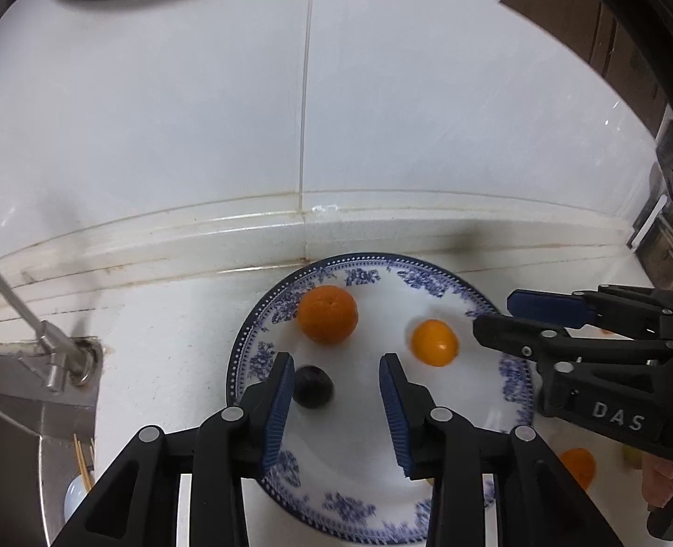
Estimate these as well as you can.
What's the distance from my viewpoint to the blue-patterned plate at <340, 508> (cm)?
Roughly 11.8 cm
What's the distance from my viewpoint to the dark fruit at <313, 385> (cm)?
Roughly 15.8 cm
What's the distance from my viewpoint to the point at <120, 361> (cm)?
Roughly 17.0 cm
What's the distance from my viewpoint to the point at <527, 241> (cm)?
Roughly 30.4 cm
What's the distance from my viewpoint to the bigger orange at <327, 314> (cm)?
Roughly 18.0 cm
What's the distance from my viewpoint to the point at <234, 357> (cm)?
Roughly 17.3 cm
